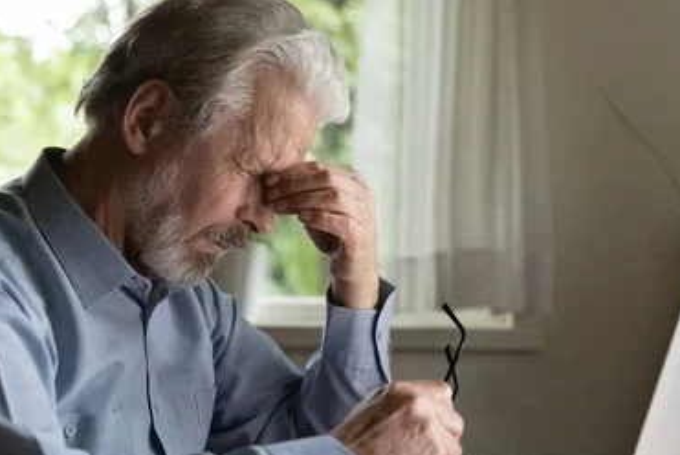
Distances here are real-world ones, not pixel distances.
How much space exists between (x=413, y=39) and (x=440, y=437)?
1.49m

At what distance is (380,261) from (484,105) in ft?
1.11

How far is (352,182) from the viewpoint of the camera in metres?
1.77

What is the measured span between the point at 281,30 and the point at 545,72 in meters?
1.19

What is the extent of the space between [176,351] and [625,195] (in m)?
1.22

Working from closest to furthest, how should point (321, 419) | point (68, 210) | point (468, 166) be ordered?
point (68, 210), point (321, 419), point (468, 166)

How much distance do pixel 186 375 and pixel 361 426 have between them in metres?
0.48

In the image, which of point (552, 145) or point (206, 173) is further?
point (552, 145)

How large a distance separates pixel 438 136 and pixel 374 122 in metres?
0.12

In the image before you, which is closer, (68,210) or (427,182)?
(68,210)

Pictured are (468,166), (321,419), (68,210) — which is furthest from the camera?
(468,166)

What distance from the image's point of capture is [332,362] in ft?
5.93

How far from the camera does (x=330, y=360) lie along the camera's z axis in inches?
71.2

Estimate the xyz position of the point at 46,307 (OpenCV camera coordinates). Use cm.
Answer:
(-30, 8, 148)

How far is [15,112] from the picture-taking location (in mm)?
3025

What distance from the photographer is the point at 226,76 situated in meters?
1.56

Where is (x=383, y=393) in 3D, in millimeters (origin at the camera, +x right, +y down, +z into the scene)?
(39, 147, 1290)

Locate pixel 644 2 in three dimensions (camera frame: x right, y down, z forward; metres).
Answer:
(0.56, -0.41, 2.69)

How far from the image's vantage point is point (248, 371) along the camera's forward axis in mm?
1870

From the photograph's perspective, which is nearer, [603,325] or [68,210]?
[68,210]

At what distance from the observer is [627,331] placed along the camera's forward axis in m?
2.67

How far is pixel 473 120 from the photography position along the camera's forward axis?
2629 mm

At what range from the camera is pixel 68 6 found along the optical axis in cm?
300
